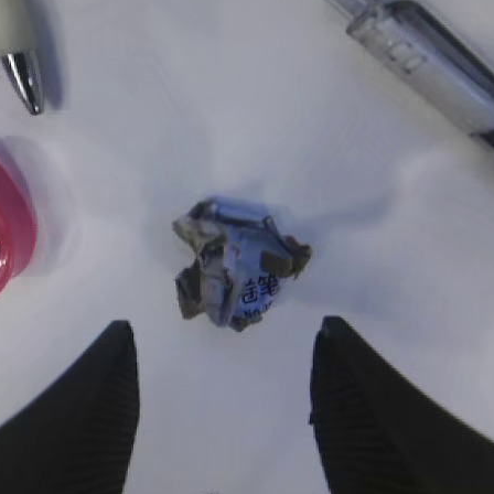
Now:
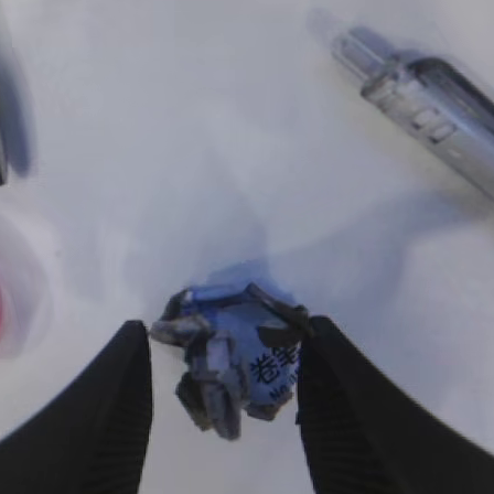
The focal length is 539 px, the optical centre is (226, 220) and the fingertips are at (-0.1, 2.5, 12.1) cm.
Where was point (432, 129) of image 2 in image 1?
[405, 61]
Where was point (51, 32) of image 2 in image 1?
out of view
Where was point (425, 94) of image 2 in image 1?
[399, 30]
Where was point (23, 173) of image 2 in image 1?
[57, 105]
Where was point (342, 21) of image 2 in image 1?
out of view
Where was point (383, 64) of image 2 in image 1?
[365, 4]
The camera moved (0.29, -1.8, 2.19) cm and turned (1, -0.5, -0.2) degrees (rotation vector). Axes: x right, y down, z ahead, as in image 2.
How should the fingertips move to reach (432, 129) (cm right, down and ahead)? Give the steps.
Match in image 1: (405, 61)
Lens distortion: small
Without the rotation = (405, 61) rotated by (-1, 0.5, 0.2) degrees = (410, 71)
Disparity in y = 71 - 129 = -58 px
Pixels from centre = 71 - 220 = -149 px
Depth = (focal length * move down - pixels from centre * move ahead) / disparity = (539 * (-1.8) - (-149) * 2.19) / (-58) = (-970.2 - (-326.31)) / (-58) = -643.89 / (-58) = 11.1 cm
Right of the camera = (x - centre x) * depth / focal length = (432 - 226) * 11.1 / 539 = 4.2 cm
Down from the camera = (y - centre y) * depth / focal length = (129 - 220) * 11.1 / 539 = -1.9 cm
From the fingertips = (right, down, depth) - fingertips = (4.2, -1.9, 11.1) - (-0.1, 2.5, 12.1) = (4.3, -4.4, -1.0) cm
Is that point where the fingertips would close? no
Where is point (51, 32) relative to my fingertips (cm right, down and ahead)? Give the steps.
Match in image 1: out of view, so can't triangulate
Depth: about 12.2 cm
Right of the camera = (x - centre x) * depth / focal length = (51 - 226) * 12.2 / 539 = -4.0 cm
Down from the camera = (y - centre y) * depth / focal length = (32 - 220) * 12.2 / 539 = -4.3 cm
From the fingertips = (right, down, depth) - fingertips = (-4.0, -4.3, 12.2) - (-0.1, 2.5, 12.1) = (-3.9, -6.8, 0.1) cm
Is that point where the fingertips would close? no
